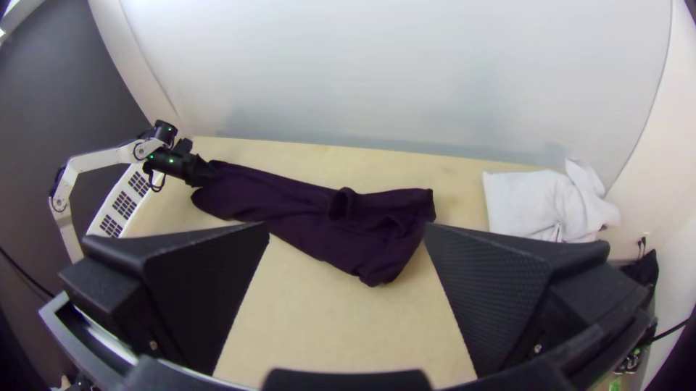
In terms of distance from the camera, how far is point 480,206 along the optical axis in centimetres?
40.9

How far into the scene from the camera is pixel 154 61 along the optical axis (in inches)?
31.90

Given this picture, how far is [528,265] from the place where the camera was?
0.04m

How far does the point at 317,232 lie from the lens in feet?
1.34

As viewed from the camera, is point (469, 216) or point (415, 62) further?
point (415, 62)

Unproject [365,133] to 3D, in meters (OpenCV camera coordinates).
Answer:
(0.050, -0.094, 0.721)

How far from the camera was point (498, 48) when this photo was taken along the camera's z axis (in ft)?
1.33

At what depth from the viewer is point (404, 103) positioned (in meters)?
0.60

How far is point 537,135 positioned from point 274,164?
684 mm

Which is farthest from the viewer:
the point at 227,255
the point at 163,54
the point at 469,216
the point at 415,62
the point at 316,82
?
the point at 163,54

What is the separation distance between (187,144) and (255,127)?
14.08 inches

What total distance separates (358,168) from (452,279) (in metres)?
0.47

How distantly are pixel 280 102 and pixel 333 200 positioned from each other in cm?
47.0

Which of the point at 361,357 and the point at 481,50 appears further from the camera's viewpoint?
the point at 481,50

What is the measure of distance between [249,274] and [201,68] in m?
0.93

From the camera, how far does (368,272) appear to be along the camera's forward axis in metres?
0.33

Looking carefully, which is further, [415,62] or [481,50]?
[415,62]

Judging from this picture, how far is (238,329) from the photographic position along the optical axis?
1.114 ft

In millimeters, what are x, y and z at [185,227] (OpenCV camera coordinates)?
(-424, 161, 532)

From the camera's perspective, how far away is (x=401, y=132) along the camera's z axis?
0.67m

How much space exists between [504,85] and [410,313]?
49.5 centimetres

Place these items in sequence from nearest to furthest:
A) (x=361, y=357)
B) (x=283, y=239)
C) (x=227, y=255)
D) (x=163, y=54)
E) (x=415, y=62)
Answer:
(x=227, y=255) < (x=361, y=357) < (x=283, y=239) < (x=415, y=62) < (x=163, y=54)

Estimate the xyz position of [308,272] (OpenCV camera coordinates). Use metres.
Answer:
(-0.069, 0.185, 0.401)
